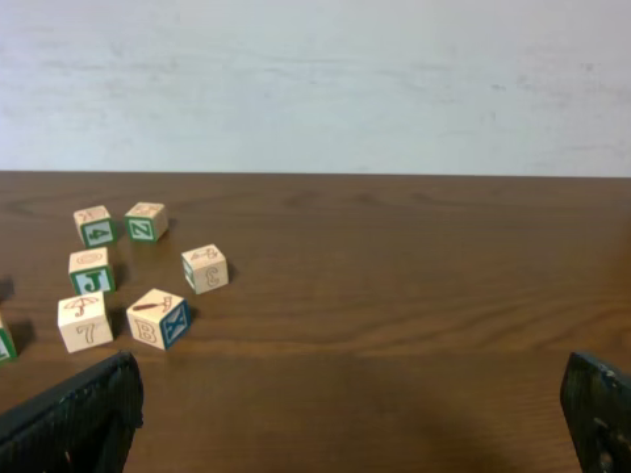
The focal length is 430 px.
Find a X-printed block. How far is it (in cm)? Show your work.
Pixel: (80, 321)
Opposite edges: (77, 296), (89, 347)
Span in pixels = sqrt((89 - 77)^2 + (347 - 296)^2) = 52 px
True span ≈ 3.9 cm
Distance from the camera = focal length * true span / span in pixels = 430 * 3.9 / 52 = 32.2 cm
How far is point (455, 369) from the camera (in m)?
0.317
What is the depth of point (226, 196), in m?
0.539
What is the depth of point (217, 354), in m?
0.318
